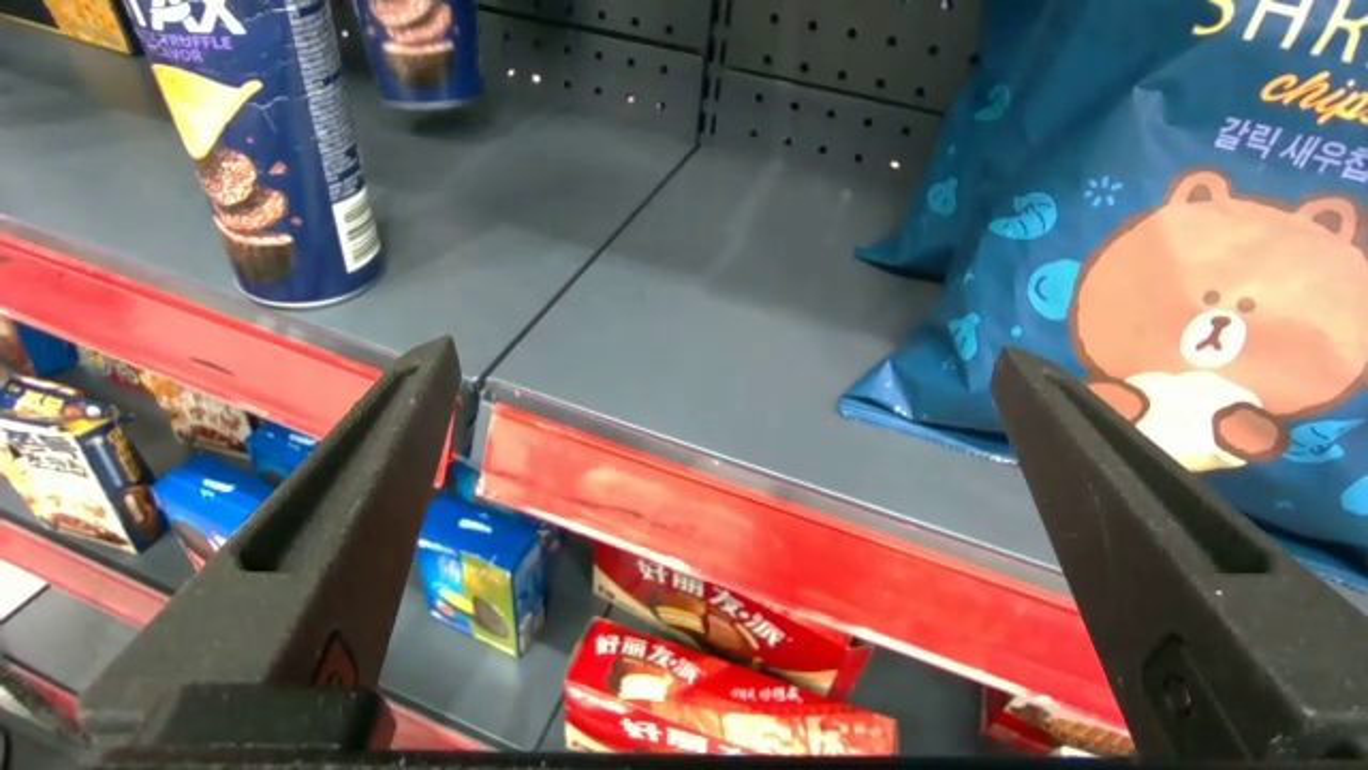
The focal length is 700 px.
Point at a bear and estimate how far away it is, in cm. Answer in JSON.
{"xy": [1219, 313], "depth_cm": 21.6}
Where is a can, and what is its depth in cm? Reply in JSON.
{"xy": [244, 60], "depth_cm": 24.4}
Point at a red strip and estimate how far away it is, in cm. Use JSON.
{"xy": [828, 567], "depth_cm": 25.1}
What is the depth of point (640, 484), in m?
0.265
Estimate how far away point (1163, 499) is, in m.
0.089
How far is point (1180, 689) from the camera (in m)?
0.077
